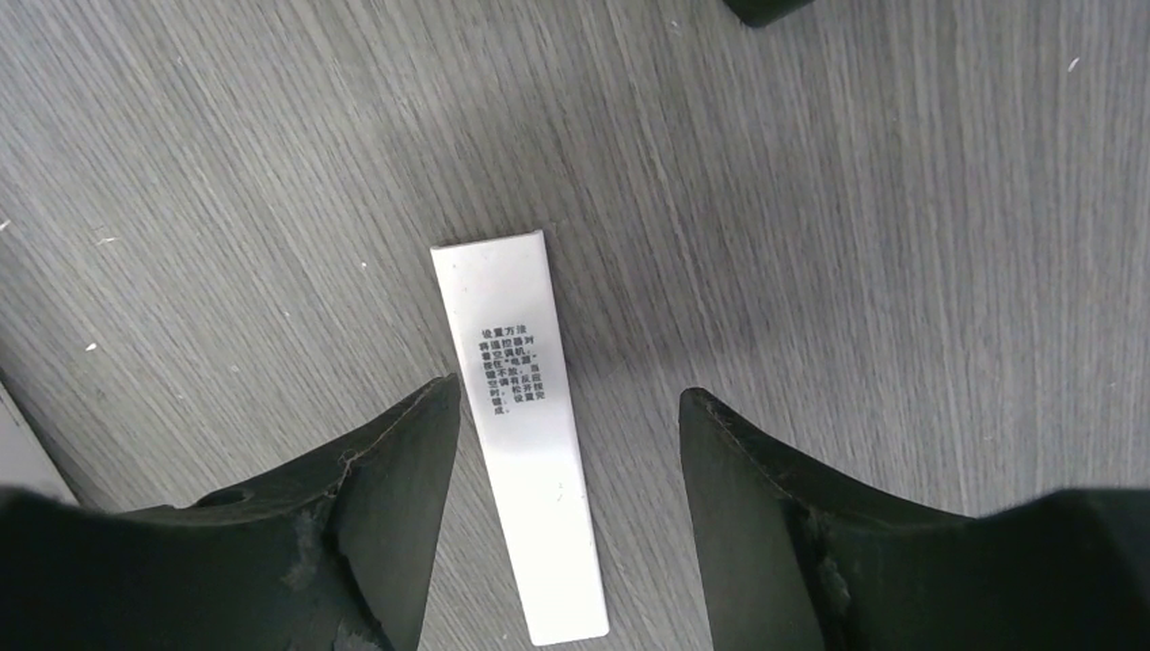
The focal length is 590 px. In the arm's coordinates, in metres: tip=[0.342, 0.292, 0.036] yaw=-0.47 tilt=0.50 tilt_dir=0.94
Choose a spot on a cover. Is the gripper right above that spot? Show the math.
Cover: at (524, 408)
Where the gripper would land: (561, 364)
Gap right in the picture ≈ -0.011 m
Gap up in the picture ≈ -0.013 m
Picture right, in the arm's axes = (cos(yaw), sin(yaw)) = (cos(-0.47), sin(-0.47)) = (0.892, -0.453)
Picture up, in the arm's axes = (-sin(yaw), cos(yaw)) = (0.453, 0.892)
Move = gap right × picture right + gap up × picture up = -0.011 × (0.892, -0.453) + (-0.013) × (0.453, 0.892) = (-0.016, -0.007) m
Goal = tip + move = (0.342, 0.292) + (-0.016, -0.007) = (0.326, 0.285) m
Distance to move = √((-0.016)² + (-0.007)²) = 0.017 m
Lined up (within 0.02 m)? 0.017 < 0.02, so yes
